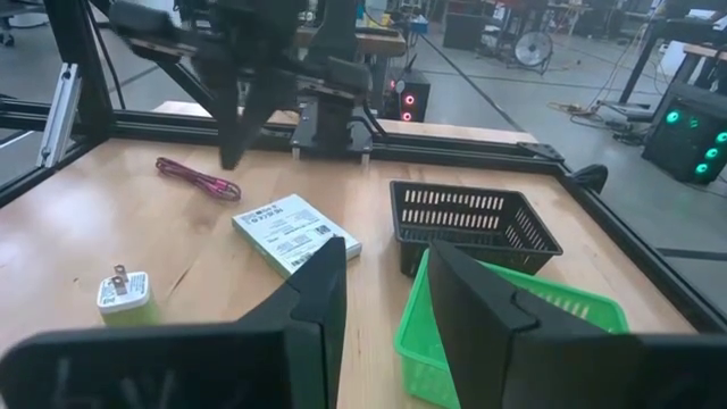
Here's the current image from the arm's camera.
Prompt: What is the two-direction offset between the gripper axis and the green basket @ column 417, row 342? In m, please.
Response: right: 0.031 m, down: 0.142 m

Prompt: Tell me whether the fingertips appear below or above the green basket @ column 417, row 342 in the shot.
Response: above

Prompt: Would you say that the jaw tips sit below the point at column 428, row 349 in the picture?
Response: no

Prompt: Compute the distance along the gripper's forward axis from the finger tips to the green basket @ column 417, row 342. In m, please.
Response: ~0.129 m

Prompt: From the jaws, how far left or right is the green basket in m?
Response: right: 0.031 m

